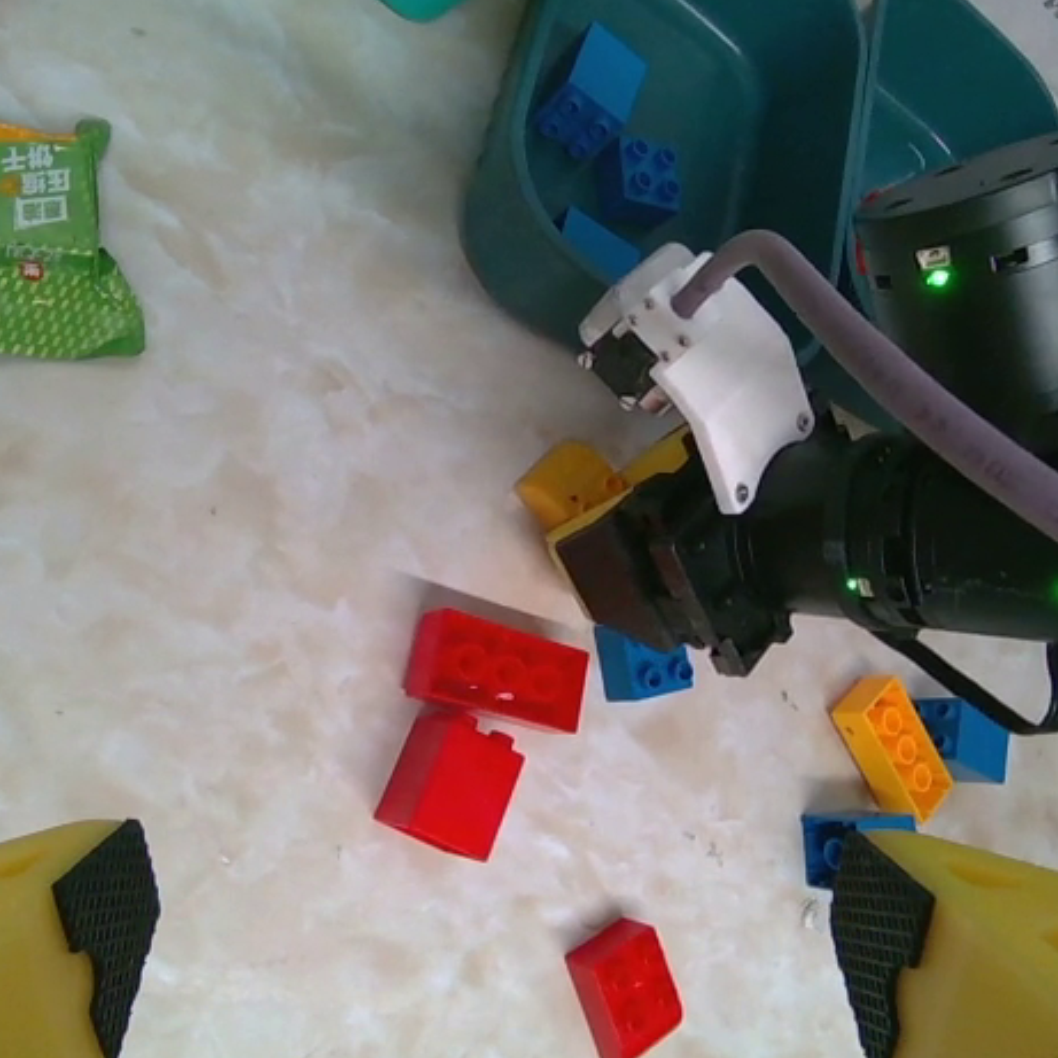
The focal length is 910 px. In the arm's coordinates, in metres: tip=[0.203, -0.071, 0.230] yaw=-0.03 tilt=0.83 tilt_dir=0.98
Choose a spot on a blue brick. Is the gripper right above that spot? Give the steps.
Blue brick: pixel (969, 740)
Where the gripper would land: (132, 781)
Gap right in the picture ≈ 0.375 m
Gap up in the picture ≈ 0.016 m
Picture right, in the arm's axes = (cos(yaw), sin(yaw)) = (cos(-0.03), sin(-0.03)) = (1.000, -0.030)
Picture up, in the arm's axes = (-sin(yaw), cos(yaw)) = (0.030, 1.000)
Move = gap right · picture right + gap up · picture up = 0.375 · (1.000, -0.030) + 0.016 · (0.030, 1.000) = (0.375, 0.005) m
Target = tip + move = (0.203, -0.071) + (0.375, 0.005) = (0.578, -0.066) m
Distance to move = √(0.375² + 0.005²) = 0.375 m
Lined up (within 0.02 m)? 0.375 ≥ 0.02, so no
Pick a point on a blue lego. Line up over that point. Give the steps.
Blue lego: pixel (590, 106)
Where the gripper would land: (132, 781)
Gap right in the picture ≈ 0.154 m
Gap up in the picture ≈ 0.279 m
Picture right, in the arm's axes = (cos(yaw), sin(yaw)) = (cos(-0.03), sin(-0.03)) = (1.000, -0.030)
Picture up, in the arm's axes = (-sin(yaw), cos(yaw)) = (0.030, 1.000)
Move = gap right · picture right + gap up · picture up = 0.154 · (1.000, -0.030) + 0.279 · (0.030, 1.000) = (0.162, 0.274) m
Target = tip + move = (0.203, -0.071) + (0.162, 0.274) = (0.365, 0.203) m
Distance to move = √(0.162² + 0.274²) = 0.318 m
Lined up before the move (within 0.02 m)? 0.318 ≥ 0.02, so no
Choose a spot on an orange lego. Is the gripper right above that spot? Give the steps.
Orange lego: pixel (877, 721)
Where the gripper would land: (132, 781)
Gap right in the picture ≈ 0.322 m
Gap up in the picture ≈ 0.025 m
Picture right, in the arm's axes = (cos(yaw), sin(yaw)) = (cos(-0.03), sin(-0.03)) = (1.000, -0.030)
Picture up, in the arm's axes = (-sin(yaw), cos(yaw)) = (0.030, 1.000)
Move = gap right · picture right + gap up · picture up = 0.322 · (1.000, -0.030) + 0.025 · (0.030, 1.000) = (0.323, 0.015) m
Target = tip + move = (0.203, -0.071) + (0.323, 0.015) = (0.526, -0.056) m
Distance to move = √(0.323² + 0.015²) = 0.323 m
Lined up (within 0.02 m)? 0.323 ≥ 0.02, so no
